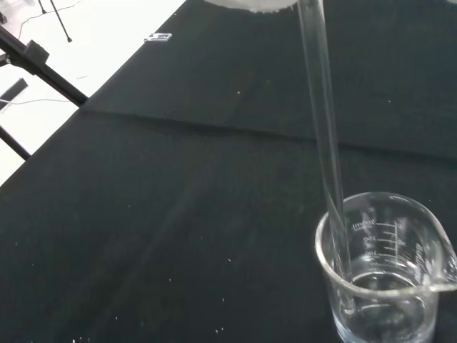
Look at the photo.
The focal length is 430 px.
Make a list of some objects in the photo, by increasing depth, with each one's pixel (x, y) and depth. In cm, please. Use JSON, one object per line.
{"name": "clear glass beaker", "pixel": [402, 256], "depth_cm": 28.8}
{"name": "black tripod", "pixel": [33, 58], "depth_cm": 58.8}
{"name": "small clear plastic piece", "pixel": [156, 36], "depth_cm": 70.5}

